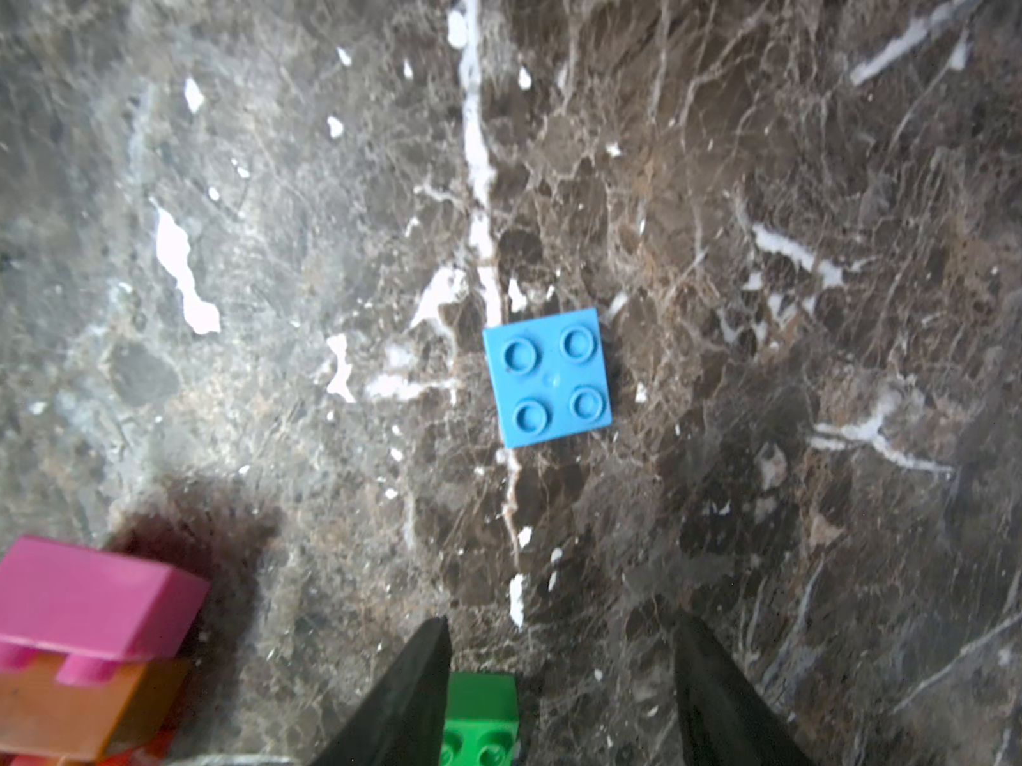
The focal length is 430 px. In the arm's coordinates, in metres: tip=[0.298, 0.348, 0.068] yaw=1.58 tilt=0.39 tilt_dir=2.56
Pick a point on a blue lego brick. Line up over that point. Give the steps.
Blue lego brick: at (545, 355)
Where the gripper would land: (522, 529)
Error right in the image ≈ 0.004 m
Error up in the image ≈ 0.057 m
Image right, in the arm's axes = (cos(yaw), sin(yaw)) = (cos(1.58), sin(1.58)) = (-0.009, 1.000)
Image up, in the arm's axes = (-sin(yaw), cos(yaw)) = (-1.000, -0.009)
Move = error right · image right + error up · image up = 0.004 · (-0.009, 1.000) + 0.057 · (-1.000, -0.009) = (-0.057, 0.003) m
New position = tip + move = (0.298, 0.348) + (-0.057, 0.003) = (0.241, 0.351) m
Distance to move = √((-0.057)² + 0.003²) = 0.057 m
Lined up already (within 0.02 m)? 0.057 ≥ 0.02, so no
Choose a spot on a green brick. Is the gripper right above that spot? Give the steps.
Green brick: at (481, 708)
Where the gripper would land: (522, 529)
Error right in the image ≈ -0.015 m
Error up in the image ≈ -0.050 m
Image right, in the arm's axes = (cos(yaw), sin(yaw)) = (cos(1.58), sin(1.58)) = (-0.009, 1.000)
Image up, in the arm's axes = (-sin(yaw), cos(yaw)) = (-1.000, -0.009)
Move = error right · image right + error up · image up = -0.015 · (-0.009, 1.000) + (-0.050) · (-1.000, -0.009) = (0.050, -0.015) m
New position = tip + move = (0.298, 0.348) + (0.050, -0.015) = (0.348, 0.333) m
Distance to move = √(0.050² + (-0.015)²) = 0.052 m
Lined up (within 0.02 m)? 0.052 ≥ 0.02, so no
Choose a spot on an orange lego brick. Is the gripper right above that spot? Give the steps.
Orange lego brick: at (89, 711)
Where the gripper would land: (522, 529)
Error right in the image ≈ -0.106 m
Error up in the image ≈ -0.019 m
Image right, in the arm's axes = (cos(yaw), sin(yaw)) = (cos(1.58), sin(1.58)) = (-0.009, 1.000)
Image up, in the arm's axes = (-sin(yaw), cos(yaw)) = (-1.000, -0.009)
Move = error right · image right + error up · image up = -0.106 · (-0.009, 1.000) + (-0.019) · (-1.000, -0.009) = (0.020, -0.106) m
New position = tip + move = (0.298, 0.348) + (0.020, -0.106) = (0.318, 0.242) m
Distance to move = √(0.020² + (-0.106)²) = 0.108 m
Lined up (within 0.02 m)? 0.108 ≥ 0.02, so no
